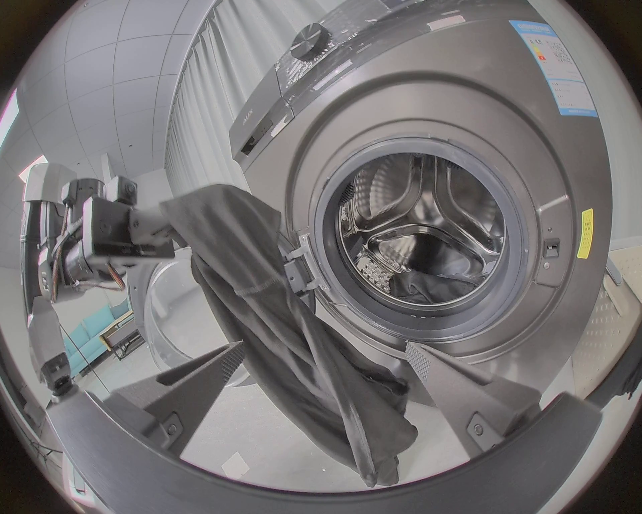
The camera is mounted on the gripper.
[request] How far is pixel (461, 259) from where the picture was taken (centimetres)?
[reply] 44.7 centimetres.
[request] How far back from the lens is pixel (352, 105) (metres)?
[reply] Roughly 0.178 metres from the viewpoint.
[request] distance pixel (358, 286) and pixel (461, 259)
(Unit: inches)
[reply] Roughly 13.9 inches.
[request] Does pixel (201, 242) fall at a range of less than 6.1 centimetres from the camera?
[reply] no
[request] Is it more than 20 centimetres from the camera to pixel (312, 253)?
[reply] yes
